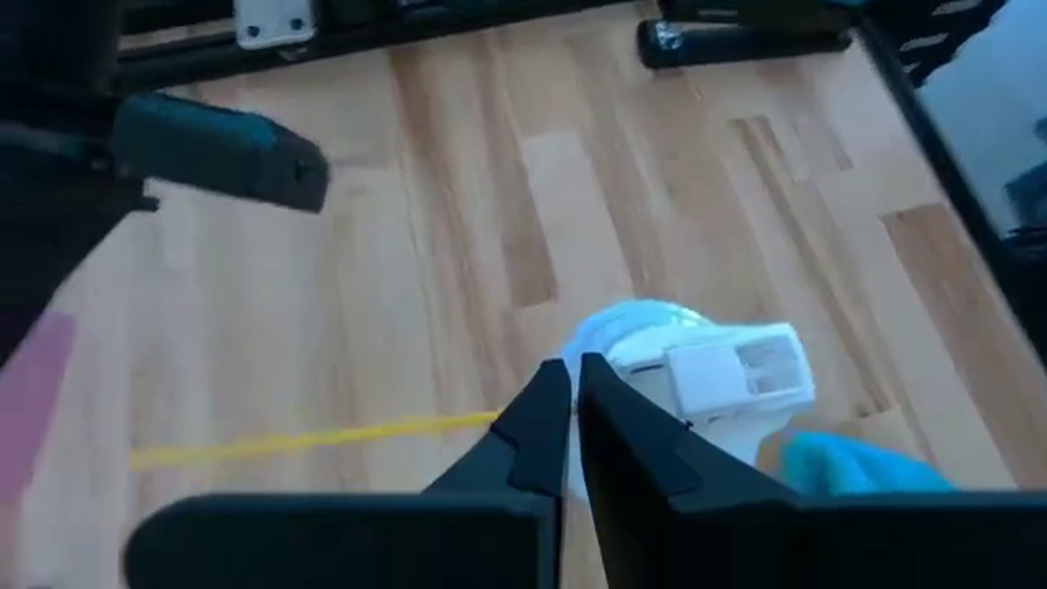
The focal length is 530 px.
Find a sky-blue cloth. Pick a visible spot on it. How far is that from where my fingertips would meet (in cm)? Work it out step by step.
Where the fingertips would meet: pixel (576, 391), depth ≈ 11.0 cm
Sky-blue cloth: pixel (835, 465), depth ≈ 28.4 cm
Ahead = object depth − fingertip depth = 28.4 − 11.0 = 17.4 cm
Right of the fingertips ≈ 15.6 cm
Down from the fingertips ≈ 7.1 cm
Total distance = √(ahead² + right² + down²) = √(17.4² + 15.6² + 7.1²) = 24.4 cm
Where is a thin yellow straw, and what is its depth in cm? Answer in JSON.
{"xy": [151, 458], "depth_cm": 29.6}
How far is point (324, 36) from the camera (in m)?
0.367
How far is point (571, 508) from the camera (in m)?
0.294
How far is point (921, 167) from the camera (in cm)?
36.1
